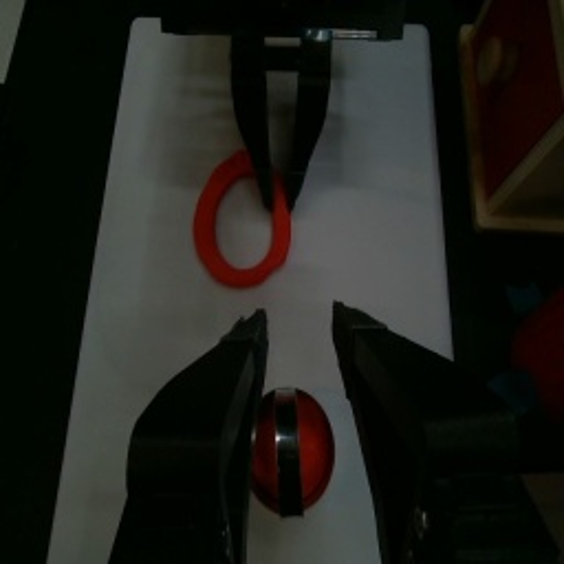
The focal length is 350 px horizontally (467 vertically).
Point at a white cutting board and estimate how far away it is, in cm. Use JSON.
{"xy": [366, 217], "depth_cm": 24.9}
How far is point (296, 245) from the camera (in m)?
0.245
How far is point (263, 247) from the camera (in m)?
0.245
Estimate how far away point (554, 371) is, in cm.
18.5
